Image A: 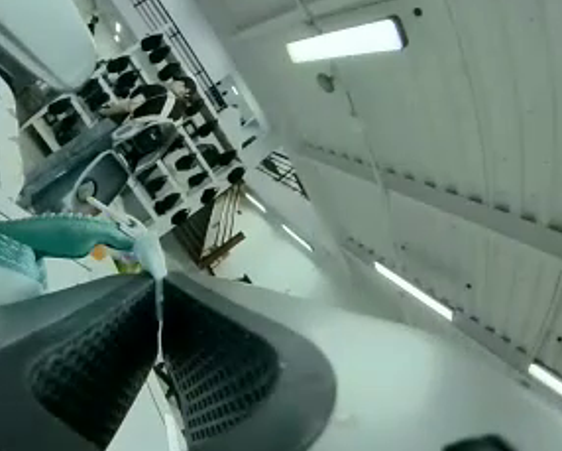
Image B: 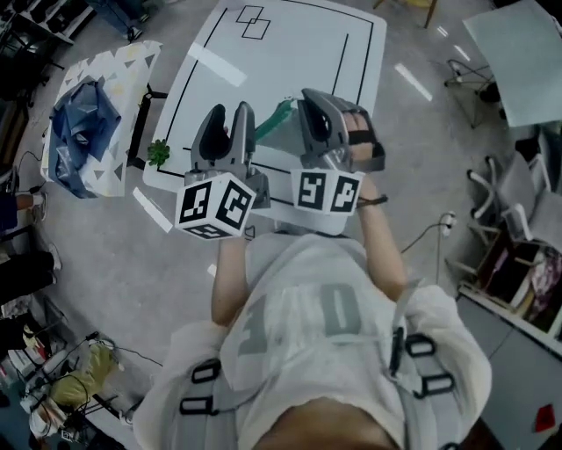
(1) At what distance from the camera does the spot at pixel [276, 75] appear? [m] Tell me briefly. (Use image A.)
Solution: Its depth is about 3.6 metres.
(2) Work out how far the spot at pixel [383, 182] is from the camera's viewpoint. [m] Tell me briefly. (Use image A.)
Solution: 3.3 metres from the camera.
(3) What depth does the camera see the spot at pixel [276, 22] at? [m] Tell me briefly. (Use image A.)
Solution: Maybe 2.5 metres.
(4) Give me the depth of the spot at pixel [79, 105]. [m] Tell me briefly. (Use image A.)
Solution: 2.3 metres.
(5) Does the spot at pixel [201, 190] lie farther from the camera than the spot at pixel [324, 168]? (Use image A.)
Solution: No
